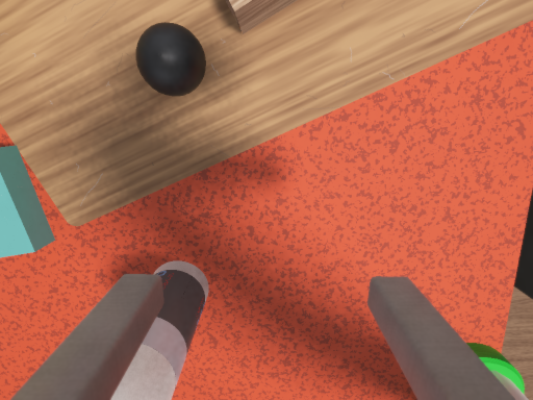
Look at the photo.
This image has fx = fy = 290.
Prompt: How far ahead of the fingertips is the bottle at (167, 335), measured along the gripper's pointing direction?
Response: 5.9 cm

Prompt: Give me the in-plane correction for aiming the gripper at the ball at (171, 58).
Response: 5.5 cm to the left / 9.0 cm up

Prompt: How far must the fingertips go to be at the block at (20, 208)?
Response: 22.2 cm

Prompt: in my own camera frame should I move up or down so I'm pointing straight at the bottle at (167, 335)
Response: down

